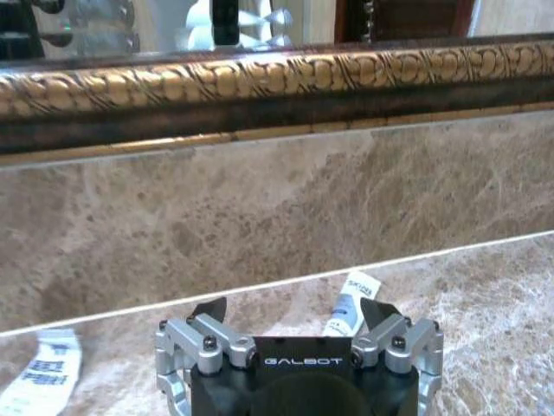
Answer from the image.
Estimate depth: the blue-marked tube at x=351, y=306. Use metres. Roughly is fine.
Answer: 0.28 metres.
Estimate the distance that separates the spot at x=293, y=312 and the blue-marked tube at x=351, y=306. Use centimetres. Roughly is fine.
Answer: 6 centimetres.
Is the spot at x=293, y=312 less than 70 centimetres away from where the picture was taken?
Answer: Yes.
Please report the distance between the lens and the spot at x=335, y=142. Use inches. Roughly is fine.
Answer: 10 inches.
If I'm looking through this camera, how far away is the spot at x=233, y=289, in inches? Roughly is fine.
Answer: 12 inches.
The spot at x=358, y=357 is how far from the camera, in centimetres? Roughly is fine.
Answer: 12 centimetres.
